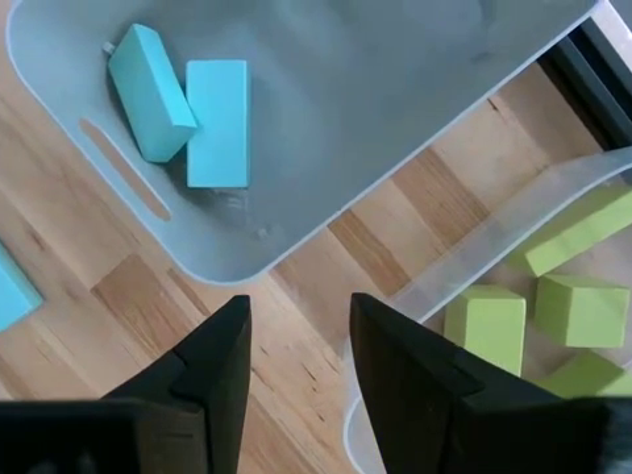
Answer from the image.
To be in the horizontal centre of the wrist-camera image, the light blue rectangular block at (x=158, y=112) would need to be nudged to the right.
The light blue rectangular block at (x=158, y=112) lies, in relation to the yellow-green block at (x=612, y=206), on the left side of it in the image.
The yellow-green block at (x=612, y=206) is the target; the vertical direction the light blue rectangular block at (x=158, y=112) needs to travel in the image is down.
